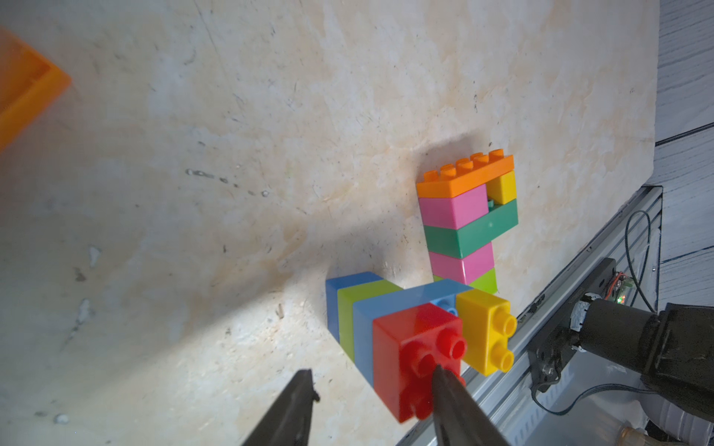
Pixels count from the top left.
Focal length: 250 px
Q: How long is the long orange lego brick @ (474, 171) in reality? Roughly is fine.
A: approximately 66 mm
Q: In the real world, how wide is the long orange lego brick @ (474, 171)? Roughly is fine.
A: approximately 19 mm
